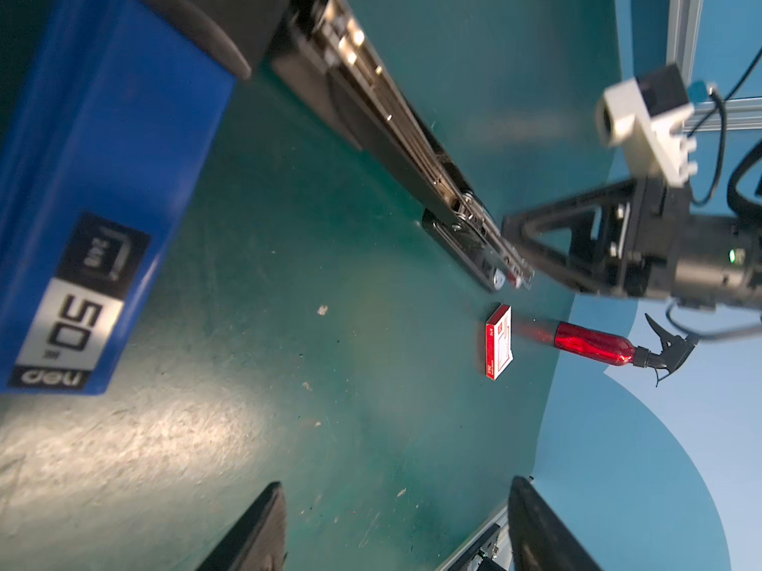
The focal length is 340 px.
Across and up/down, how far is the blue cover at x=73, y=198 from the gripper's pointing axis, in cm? Left 6.4 centimeters, up 7.2 centimeters
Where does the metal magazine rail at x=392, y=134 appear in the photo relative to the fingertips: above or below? Above
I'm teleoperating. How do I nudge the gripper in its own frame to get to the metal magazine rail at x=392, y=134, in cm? Left 0.1 centimeters, up 7.7 centimeters, forward 9.8 centimeters
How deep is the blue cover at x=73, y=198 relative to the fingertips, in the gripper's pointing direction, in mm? 8 millimeters
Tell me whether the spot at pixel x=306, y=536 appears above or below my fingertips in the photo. Below
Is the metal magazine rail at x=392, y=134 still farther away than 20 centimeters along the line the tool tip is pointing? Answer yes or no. No
